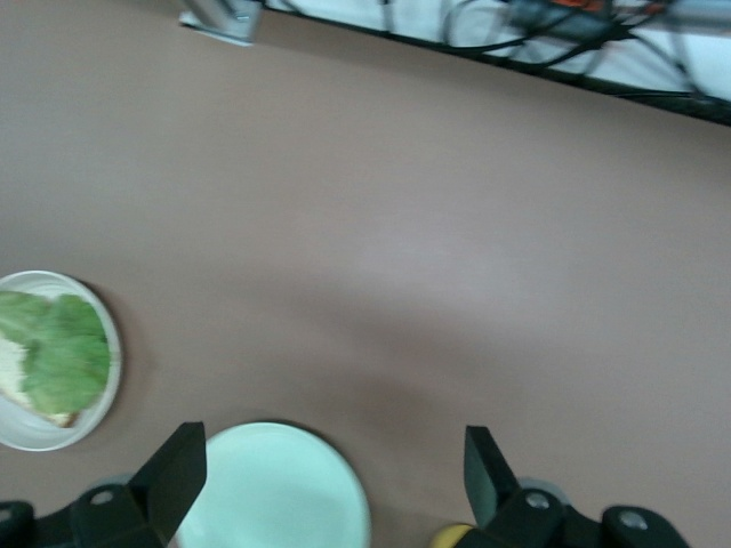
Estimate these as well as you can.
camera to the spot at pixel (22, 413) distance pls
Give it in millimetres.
503mm
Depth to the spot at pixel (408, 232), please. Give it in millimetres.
453mm
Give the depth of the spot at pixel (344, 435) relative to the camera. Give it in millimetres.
457mm
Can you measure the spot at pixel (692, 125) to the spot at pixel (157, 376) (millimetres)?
604mm
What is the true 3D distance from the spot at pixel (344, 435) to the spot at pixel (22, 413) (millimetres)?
376mm
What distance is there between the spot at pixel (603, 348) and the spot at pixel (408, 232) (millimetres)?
219mm
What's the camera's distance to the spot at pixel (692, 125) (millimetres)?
413mm
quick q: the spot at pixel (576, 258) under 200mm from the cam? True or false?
false
